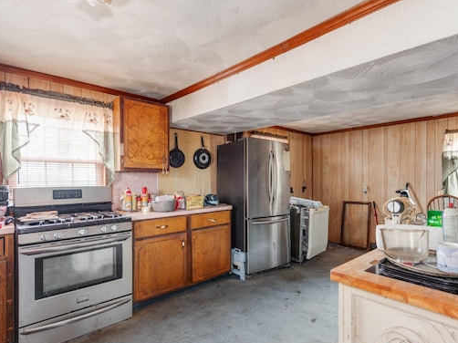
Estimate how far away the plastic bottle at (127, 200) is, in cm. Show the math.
Endpoints: (127, 187), (128, 211)
Actual size ≈ 26.7 cm
Size in pixels = sqrt((128 - 127)^2 + (211 - 187)^2) = 24 px
Focal length ≈ 260 px
Distance from the camera = focal length * actual size / size in pixels = 260 * 26.7 / 24 = 289.2 cm
